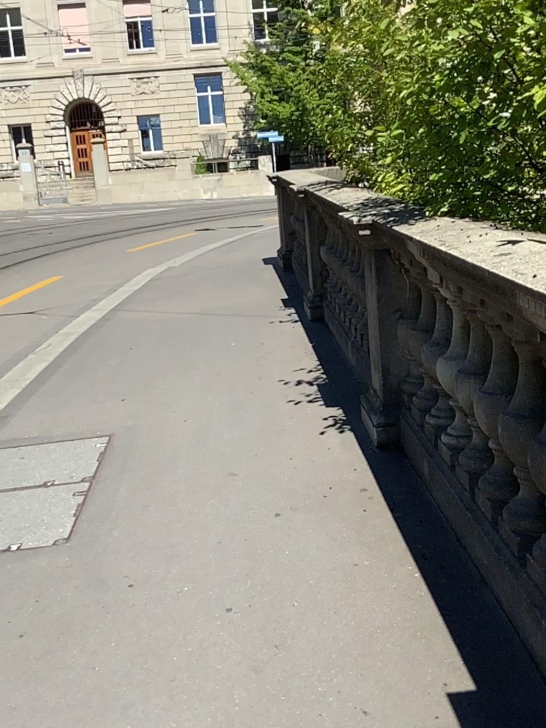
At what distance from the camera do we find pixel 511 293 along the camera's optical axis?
2.25 metres

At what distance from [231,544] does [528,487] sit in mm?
1263

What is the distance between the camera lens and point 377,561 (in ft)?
10.2

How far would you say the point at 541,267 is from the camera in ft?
6.93

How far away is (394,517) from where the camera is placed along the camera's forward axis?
3.45 m

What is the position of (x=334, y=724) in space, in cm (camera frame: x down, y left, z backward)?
(88, -15, -225)

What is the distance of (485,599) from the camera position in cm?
275

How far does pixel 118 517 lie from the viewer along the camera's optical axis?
370 centimetres

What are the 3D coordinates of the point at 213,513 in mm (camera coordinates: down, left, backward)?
(594, 236, -3656)

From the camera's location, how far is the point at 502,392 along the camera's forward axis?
2831 mm

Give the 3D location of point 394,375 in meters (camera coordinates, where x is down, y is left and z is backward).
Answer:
(0.05, -0.55, -4.12)

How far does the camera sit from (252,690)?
2.42 m

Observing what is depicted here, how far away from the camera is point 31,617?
116 inches
